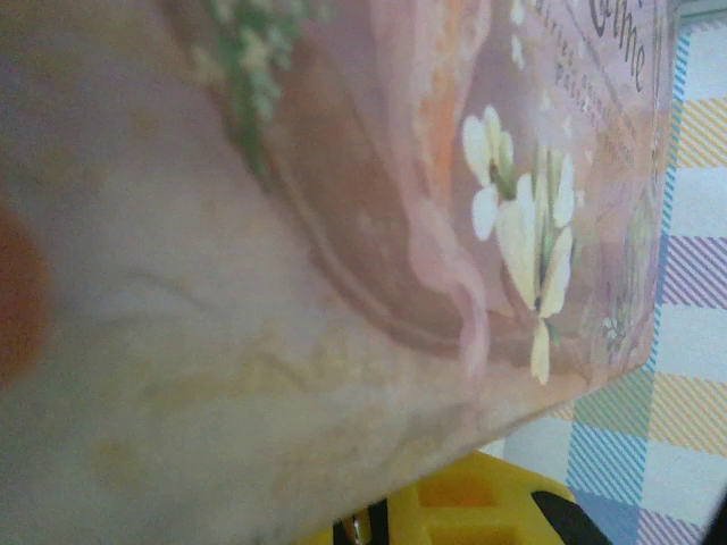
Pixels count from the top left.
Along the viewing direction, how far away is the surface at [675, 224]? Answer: 22.4in
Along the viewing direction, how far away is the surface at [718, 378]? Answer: 21.1in
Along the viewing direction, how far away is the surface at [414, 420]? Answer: 2.4in
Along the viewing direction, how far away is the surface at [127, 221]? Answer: 1.5in
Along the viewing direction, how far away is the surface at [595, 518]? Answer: 23.1in
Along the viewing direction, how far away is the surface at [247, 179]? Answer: 1.7in
